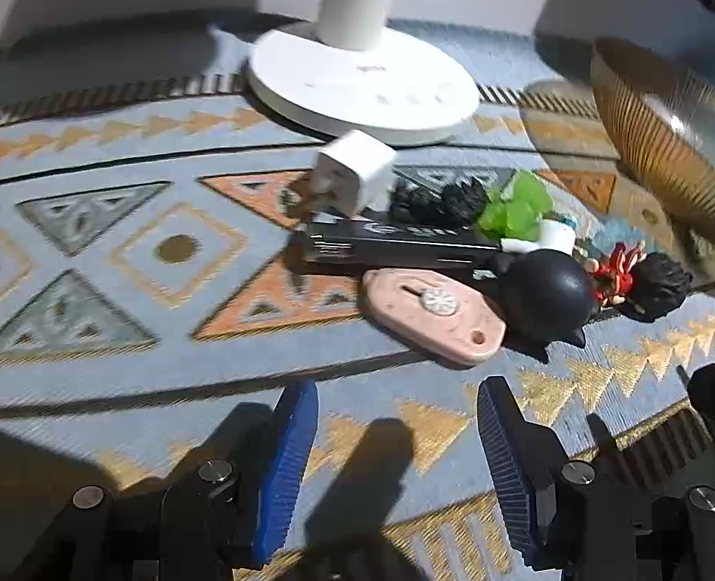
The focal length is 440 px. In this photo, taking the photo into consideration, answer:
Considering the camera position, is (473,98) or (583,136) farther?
(583,136)

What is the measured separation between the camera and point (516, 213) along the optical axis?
19.5cm

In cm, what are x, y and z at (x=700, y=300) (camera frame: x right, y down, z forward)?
(21.7, 0.9, 21.9)

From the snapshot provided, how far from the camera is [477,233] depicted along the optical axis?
0.190 m

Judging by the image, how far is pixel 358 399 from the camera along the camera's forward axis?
0.494ft

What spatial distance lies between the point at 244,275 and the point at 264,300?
0.048 ft

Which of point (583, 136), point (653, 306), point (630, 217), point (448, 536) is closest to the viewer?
point (448, 536)

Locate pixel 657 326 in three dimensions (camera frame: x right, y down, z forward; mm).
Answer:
(161, 21, 198)

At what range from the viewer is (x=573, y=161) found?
278 mm

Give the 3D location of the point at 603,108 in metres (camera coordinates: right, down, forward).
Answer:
(0.172, -0.128, 0.257)

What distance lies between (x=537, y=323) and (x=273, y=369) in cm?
10.2

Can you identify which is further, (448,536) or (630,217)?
(630,217)

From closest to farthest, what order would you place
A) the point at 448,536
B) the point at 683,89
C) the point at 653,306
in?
the point at 448,536
the point at 653,306
the point at 683,89

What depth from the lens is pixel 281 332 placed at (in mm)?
161

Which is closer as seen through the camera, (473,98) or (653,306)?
(653,306)

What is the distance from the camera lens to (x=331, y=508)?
0.415 feet

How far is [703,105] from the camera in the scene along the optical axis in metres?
0.331

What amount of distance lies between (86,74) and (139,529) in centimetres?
29.8

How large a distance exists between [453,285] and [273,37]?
0.718 feet

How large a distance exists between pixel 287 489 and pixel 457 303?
10.3 centimetres

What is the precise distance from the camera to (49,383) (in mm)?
128

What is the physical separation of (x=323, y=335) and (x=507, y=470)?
92 mm

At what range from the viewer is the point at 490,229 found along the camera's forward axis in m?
0.195
